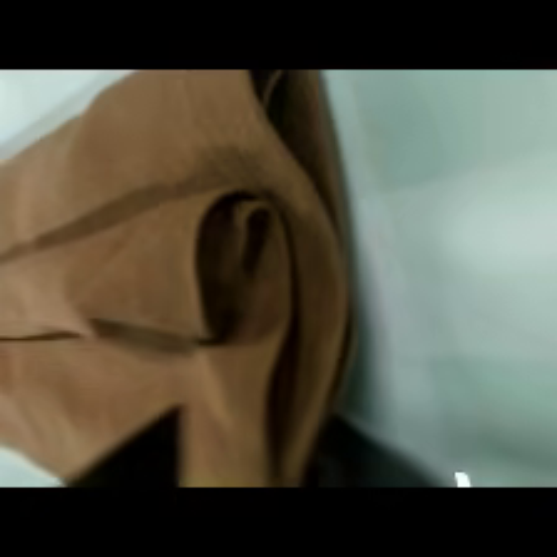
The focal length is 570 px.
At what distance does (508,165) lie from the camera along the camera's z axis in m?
0.113

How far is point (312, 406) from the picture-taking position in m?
0.153

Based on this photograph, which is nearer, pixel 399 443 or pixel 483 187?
pixel 483 187

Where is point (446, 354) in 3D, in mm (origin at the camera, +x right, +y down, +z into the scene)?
(50, 11, 140)

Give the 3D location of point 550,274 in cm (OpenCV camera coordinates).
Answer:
(6.2, -0.7, 11.6)

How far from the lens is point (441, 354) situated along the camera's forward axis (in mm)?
141

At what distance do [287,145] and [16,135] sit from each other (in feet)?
0.527

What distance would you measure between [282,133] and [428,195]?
0.131 feet

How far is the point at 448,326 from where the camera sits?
0.137 metres

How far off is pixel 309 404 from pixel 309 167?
0.201ft

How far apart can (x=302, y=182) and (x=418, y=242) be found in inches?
1.26

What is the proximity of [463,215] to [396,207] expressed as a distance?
0.016m

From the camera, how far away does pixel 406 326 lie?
0.475 ft

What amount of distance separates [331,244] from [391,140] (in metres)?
0.029

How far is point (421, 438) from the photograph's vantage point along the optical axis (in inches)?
6.15

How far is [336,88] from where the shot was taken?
0.433 ft

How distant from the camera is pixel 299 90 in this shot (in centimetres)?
13.7

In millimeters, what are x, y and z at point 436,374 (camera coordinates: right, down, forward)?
(49, 16, 144)

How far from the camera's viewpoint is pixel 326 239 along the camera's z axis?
0.469 feet
